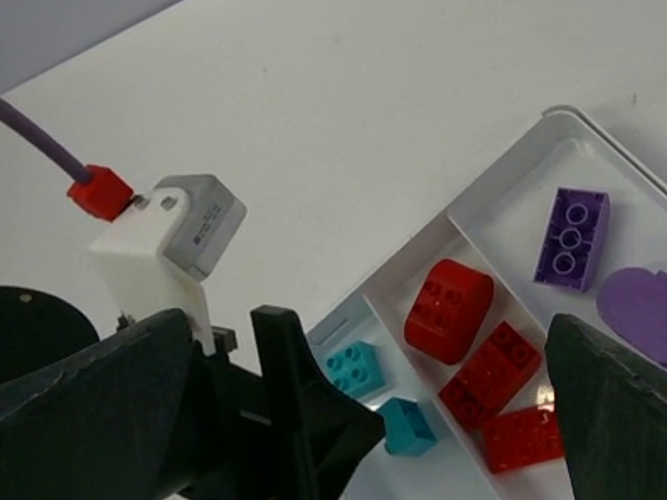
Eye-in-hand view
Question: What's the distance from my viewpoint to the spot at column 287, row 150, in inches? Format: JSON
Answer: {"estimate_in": 23.2}

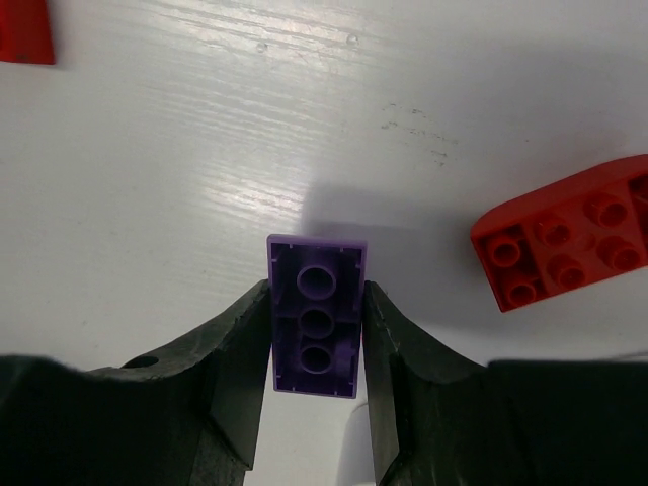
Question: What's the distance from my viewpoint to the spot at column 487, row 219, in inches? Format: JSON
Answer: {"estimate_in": 5.2}

